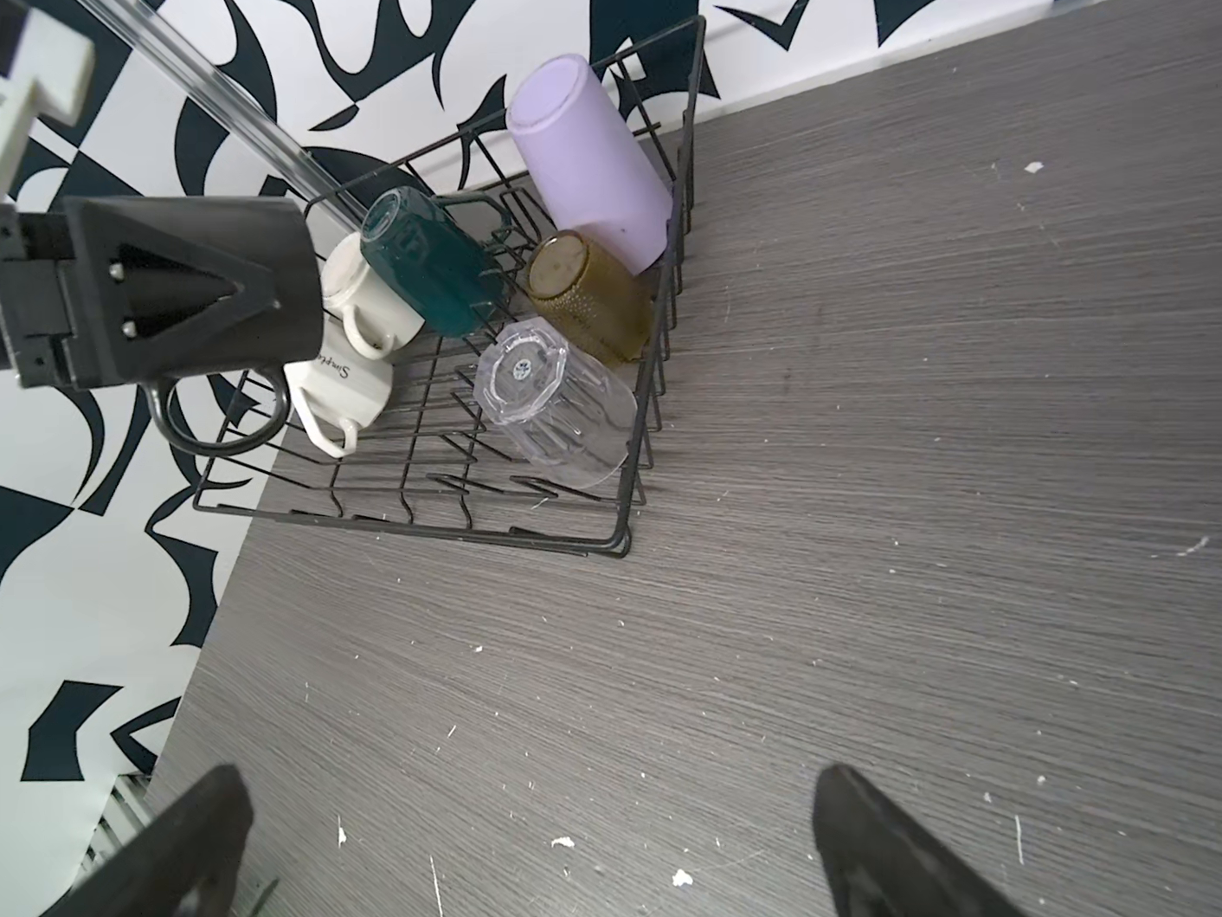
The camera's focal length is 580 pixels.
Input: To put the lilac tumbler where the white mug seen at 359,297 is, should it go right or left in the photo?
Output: left
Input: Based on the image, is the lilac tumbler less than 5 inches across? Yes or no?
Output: yes
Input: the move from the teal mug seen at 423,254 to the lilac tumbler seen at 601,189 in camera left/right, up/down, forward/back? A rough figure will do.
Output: 5 inches to the right / 1 inch up / 3 inches back
